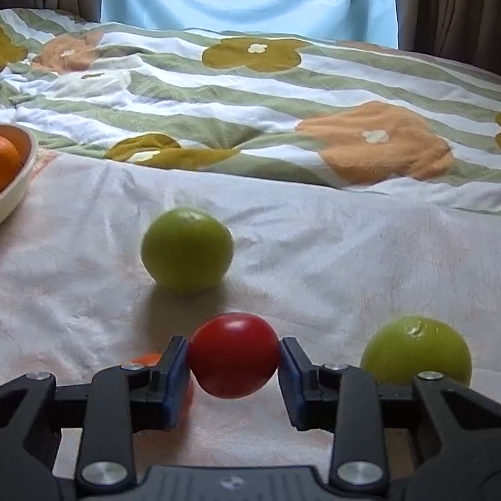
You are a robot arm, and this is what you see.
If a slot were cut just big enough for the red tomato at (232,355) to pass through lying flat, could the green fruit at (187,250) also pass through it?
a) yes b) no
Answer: b) no
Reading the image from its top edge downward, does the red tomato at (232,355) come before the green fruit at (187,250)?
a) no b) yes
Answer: a) no
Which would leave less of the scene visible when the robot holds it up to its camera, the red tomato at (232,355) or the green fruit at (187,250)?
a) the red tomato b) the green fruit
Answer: b) the green fruit
